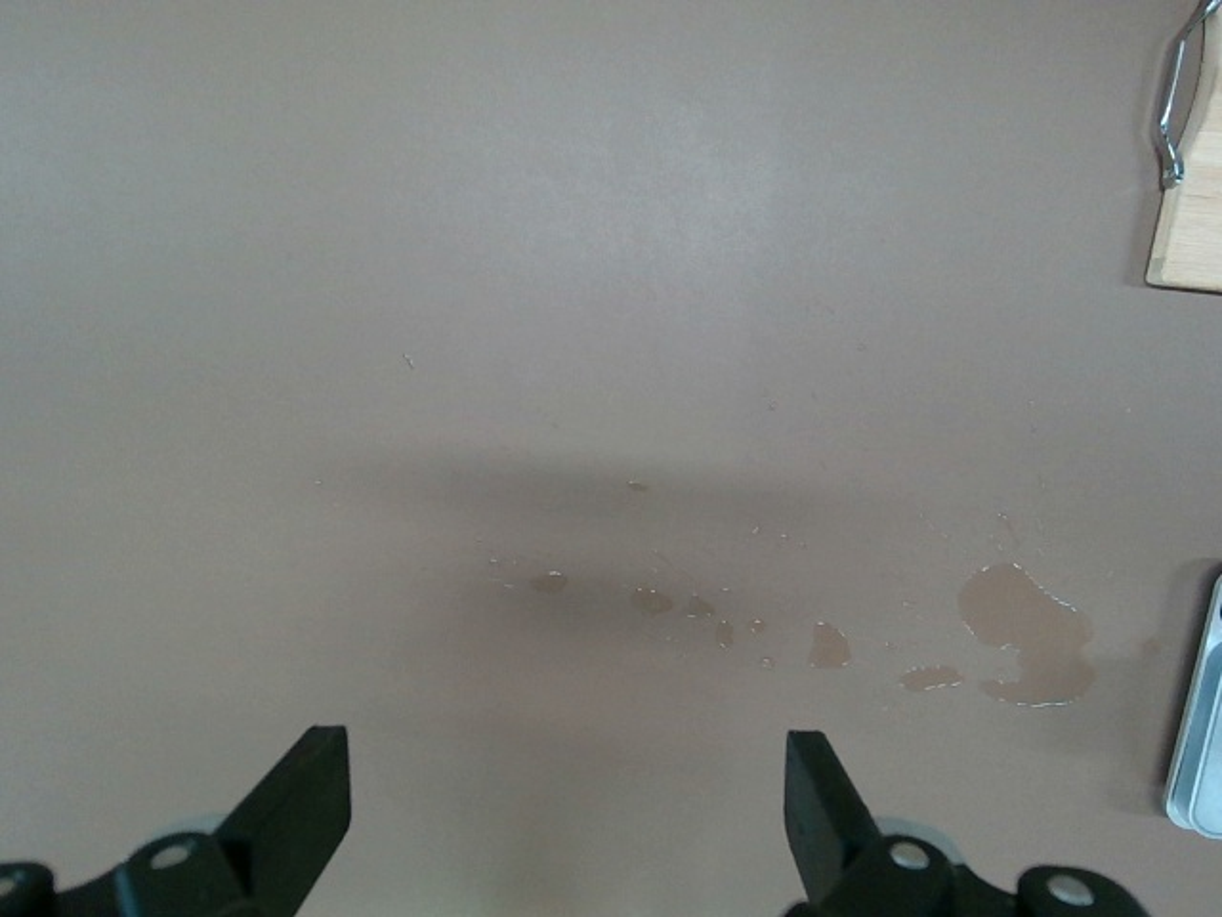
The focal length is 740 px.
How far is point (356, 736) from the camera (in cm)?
56.8
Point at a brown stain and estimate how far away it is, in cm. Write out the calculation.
Location: (1007, 610)
Opposite edges: (990, 645), (1085, 618)
Span in the image = √((1085 − 990)² + (645 − 618)²) = 99 px
Real span ≈ 7.0 cm
Distance from the camera = focal length × real span ÷ span in the image = 740 × 7.0 ÷ 99 = 52.3 cm
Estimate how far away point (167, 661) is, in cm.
56.1
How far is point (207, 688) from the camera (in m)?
0.565
